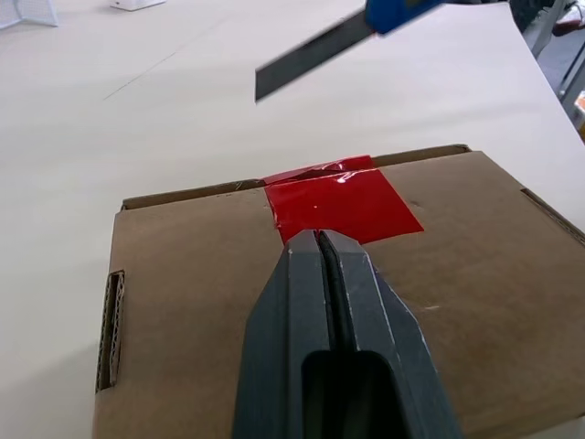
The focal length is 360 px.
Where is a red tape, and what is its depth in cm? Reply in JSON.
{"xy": [354, 203], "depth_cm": 12.5}
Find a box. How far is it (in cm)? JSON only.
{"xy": [490, 279], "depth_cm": 10.2}
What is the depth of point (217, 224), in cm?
12.1
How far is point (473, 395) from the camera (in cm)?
7.9
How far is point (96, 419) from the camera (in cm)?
7.8
